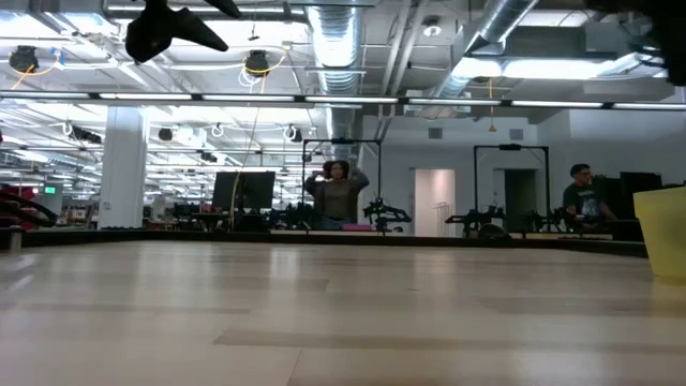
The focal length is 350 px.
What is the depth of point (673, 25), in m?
0.279
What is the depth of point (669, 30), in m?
0.281
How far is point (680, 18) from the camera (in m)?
0.275
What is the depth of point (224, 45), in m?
0.406
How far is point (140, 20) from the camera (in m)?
0.384
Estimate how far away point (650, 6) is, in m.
0.286
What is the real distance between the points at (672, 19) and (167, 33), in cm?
47.1
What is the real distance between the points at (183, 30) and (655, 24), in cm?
44.5
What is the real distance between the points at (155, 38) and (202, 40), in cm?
4.9
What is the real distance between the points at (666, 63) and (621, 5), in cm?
9.7
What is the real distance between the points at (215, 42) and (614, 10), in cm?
42.1
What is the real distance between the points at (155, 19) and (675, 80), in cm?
49.7
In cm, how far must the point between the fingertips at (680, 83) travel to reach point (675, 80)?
0.6
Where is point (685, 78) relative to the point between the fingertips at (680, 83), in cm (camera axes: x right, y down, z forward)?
-0.3, -0.1, -0.8
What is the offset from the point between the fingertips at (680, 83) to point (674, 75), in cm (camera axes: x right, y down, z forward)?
-0.7, -0.5, -0.3
